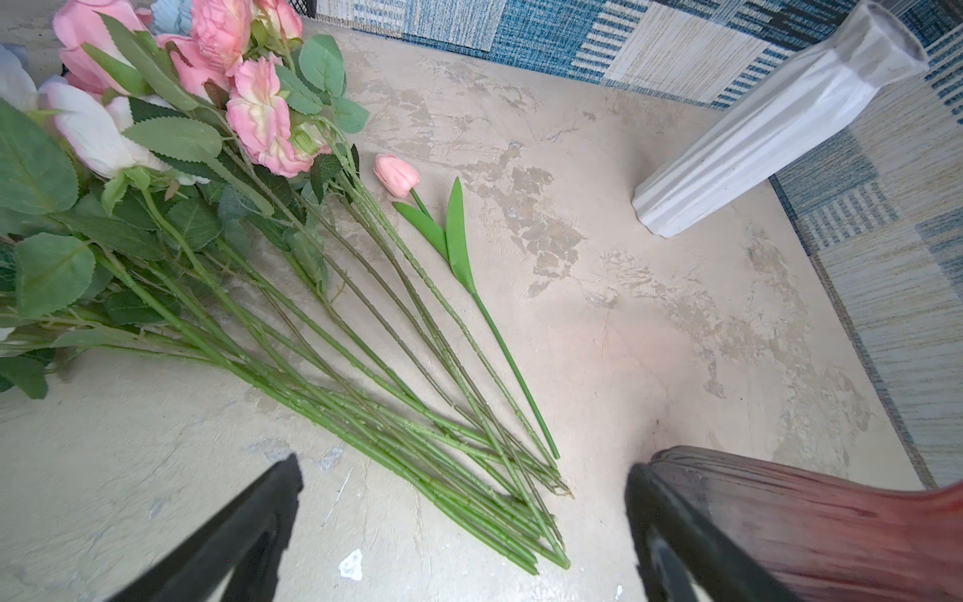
The straight-line distance between the gripper tips and the red vase at <833, 520> is 0.30 m.
Seen from the wrist camera, the flowers at <260, 120> are offset from the fingertips by 0.14 m to the left.
The forward offset of the flowers at <260, 120> from the gripper's fingertips along the gripper's pointing direction is 0.20 m.
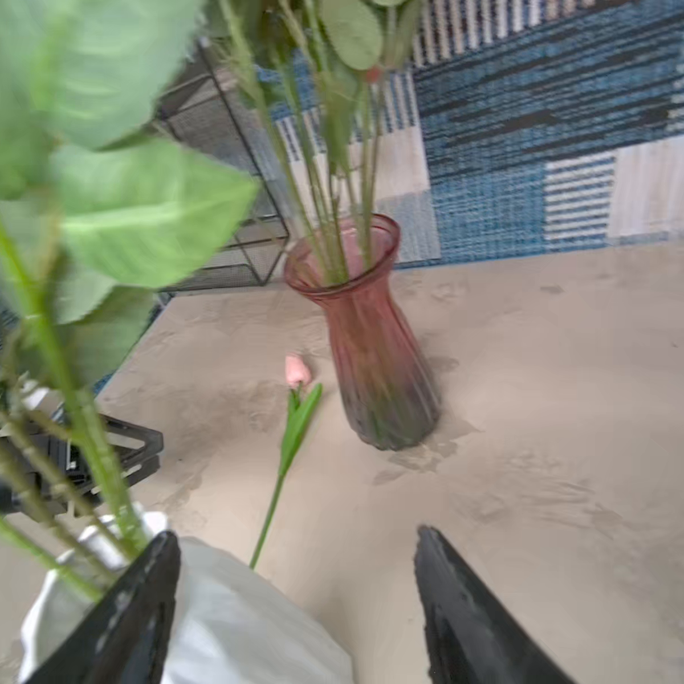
The straight-line distance between the gripper tips and the short pink tulip at <290, 436> is 0.39 m.
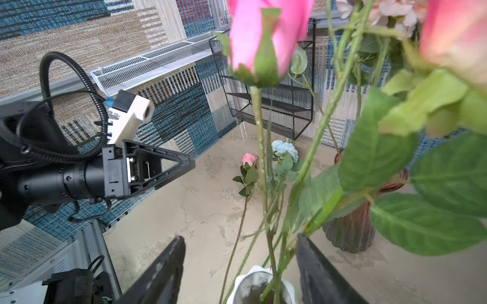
The straight-line distance between the gripper tips and the white ribbed vase at <253, 271> is 0.12 m.
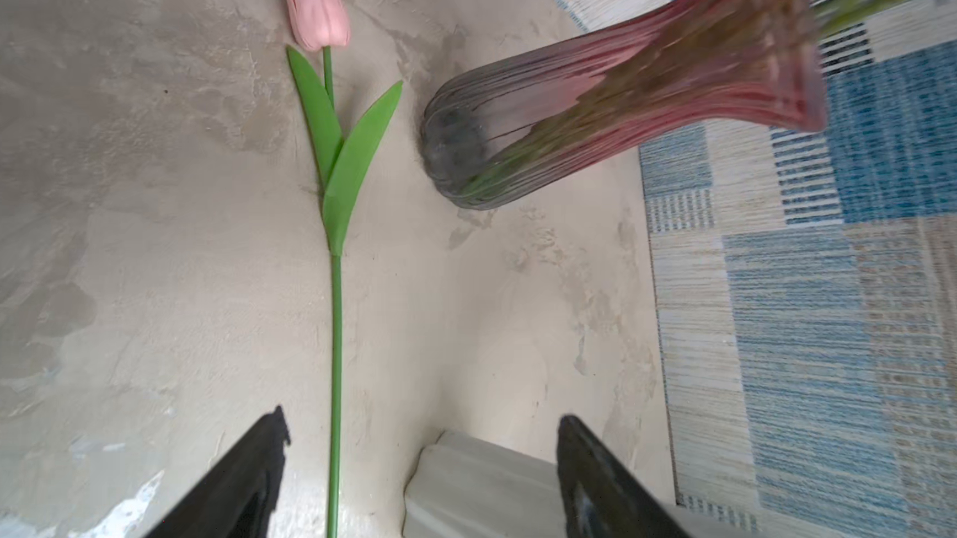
The straight-line distance between the gripper tips and the short pink tulip at <335, 249> is 0.15 m.
